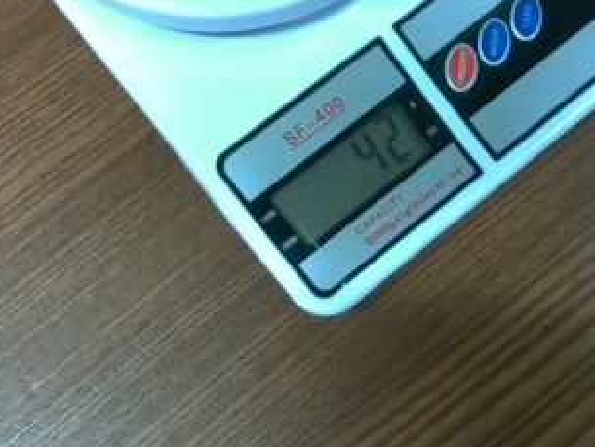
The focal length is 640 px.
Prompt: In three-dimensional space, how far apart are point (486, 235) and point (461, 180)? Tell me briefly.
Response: Taking depth into account, point (486, 235) and point (461, 180) are 0.026 meters apart.

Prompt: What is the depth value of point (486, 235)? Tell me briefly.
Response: Point (486, 235) has a depth from the camera of 0.218 meters.

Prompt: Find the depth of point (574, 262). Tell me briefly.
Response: In this image, the depth of point (574, 262) is roughly 0.216 meters.

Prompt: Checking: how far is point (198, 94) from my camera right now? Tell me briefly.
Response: The camera is separated from point (198, 94) by 0.204 meters.

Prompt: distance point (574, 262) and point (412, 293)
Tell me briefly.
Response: The estimated distance from point (412, 293) to point (574, 262) is 0.059 meters.

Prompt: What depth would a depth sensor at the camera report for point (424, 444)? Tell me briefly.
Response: From where the picture was taken, point (424, 444) is about 0.205 meters away.

